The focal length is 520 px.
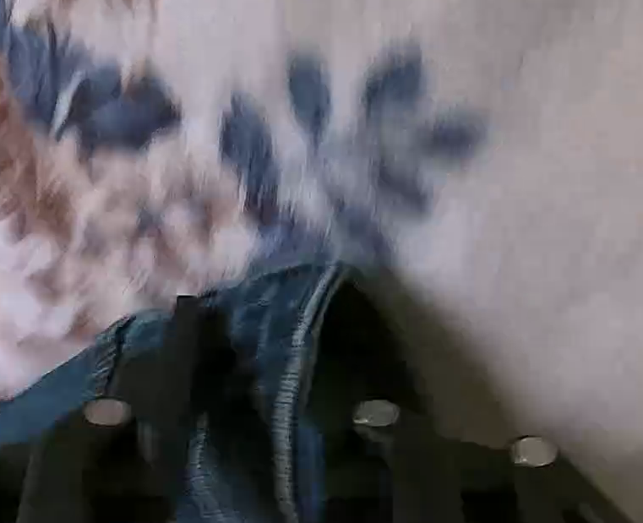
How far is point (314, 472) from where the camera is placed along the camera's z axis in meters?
0.084

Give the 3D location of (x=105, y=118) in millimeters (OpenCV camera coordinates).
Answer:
(-66, -43, 143)

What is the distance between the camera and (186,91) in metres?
0.125

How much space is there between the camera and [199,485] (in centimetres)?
10.1

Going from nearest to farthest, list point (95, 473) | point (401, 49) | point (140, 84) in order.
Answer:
point (95, 473) < point (401, 49) < point (140, 84)

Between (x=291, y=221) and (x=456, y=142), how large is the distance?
0.043 m

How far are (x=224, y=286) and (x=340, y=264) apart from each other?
0.120 feet

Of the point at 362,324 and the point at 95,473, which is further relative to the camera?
the point at 362,324

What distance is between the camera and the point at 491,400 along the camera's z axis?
4.25 inches

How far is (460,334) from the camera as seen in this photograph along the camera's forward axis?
108mm

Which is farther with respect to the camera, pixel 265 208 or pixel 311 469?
pixel 265 208

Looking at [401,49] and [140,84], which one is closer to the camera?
[401,49]

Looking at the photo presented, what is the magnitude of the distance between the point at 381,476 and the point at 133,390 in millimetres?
46

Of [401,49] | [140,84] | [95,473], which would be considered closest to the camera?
[95,473]

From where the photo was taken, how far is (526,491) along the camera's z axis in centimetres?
7.0

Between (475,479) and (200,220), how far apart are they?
0.094 m

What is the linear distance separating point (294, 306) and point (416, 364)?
0.105ft

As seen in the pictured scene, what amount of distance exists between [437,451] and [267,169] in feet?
0.241

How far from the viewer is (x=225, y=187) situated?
12.7 centimetres

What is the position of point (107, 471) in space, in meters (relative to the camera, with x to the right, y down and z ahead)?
(-0.032, 0.034, 0.071)

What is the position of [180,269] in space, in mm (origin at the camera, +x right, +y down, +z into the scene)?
(-40, 3, 142)

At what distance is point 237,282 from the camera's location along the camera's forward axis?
0.131m

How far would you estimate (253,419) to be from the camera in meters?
0.102
